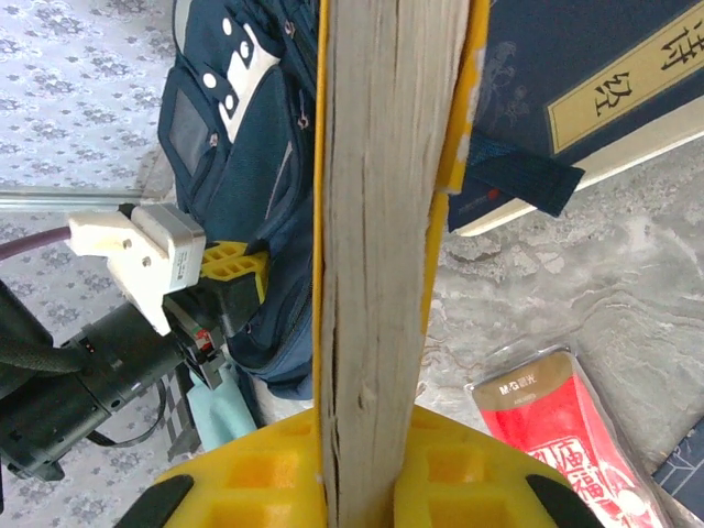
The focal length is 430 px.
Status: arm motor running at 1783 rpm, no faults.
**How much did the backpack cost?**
I can't tell the backpack's price from a photo.

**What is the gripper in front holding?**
A piece with a pale, wood-like face and yellow edges

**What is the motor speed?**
The arm motor is running at 1783 rpm.

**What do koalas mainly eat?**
Koalas mainly eat eucalyptus leaves.

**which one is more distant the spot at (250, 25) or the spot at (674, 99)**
spot at (250, 25)

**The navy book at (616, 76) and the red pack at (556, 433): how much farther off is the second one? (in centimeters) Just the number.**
4.4

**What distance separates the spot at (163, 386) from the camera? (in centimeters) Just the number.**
74.2

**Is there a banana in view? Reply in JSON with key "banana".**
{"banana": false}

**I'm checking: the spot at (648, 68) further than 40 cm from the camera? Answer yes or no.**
no

